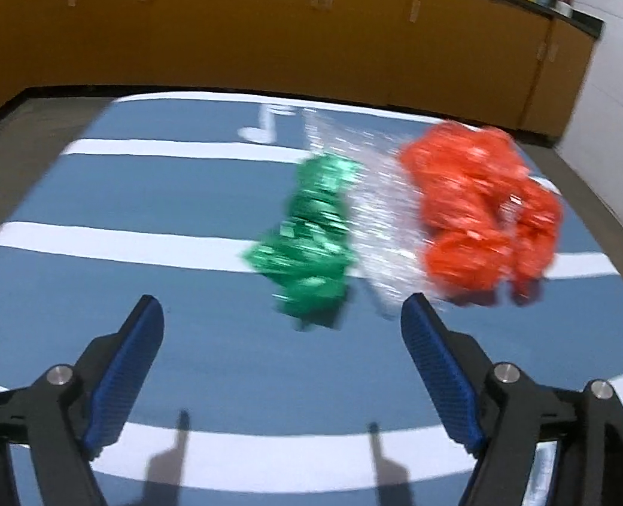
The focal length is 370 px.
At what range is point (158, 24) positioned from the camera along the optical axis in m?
1.244

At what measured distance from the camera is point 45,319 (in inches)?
6.57

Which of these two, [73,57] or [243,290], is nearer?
[243,290]

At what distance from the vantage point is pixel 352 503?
135mm

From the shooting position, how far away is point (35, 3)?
41.01 inches

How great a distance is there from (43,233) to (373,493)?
25.8 centimetres

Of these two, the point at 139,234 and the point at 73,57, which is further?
the point at 73,57

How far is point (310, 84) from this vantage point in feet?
4.951

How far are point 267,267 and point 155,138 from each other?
0.634 feet

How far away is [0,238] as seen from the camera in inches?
7.71

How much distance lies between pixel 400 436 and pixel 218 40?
62.72 inches

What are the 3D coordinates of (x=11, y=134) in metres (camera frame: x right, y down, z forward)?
(-1.312, -0.476, 1.145)

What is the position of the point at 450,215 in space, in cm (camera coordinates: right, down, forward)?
(9.6, -2.4, 24.1)

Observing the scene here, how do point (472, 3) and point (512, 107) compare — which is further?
point (512, 107)

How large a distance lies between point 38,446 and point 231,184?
0.253 metres

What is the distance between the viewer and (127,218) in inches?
9.36

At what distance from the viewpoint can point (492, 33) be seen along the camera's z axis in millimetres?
1328

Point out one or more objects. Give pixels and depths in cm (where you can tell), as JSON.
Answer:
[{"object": "clear plastic sheet", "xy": [373, 206]}, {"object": "crumpled red bag", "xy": [481, 212], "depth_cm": 23.6}, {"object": "blue white-striped table", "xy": [179, 271], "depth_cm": 21.3}, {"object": "crumpled green wrapper", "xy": [313, 244], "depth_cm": 21.6}]
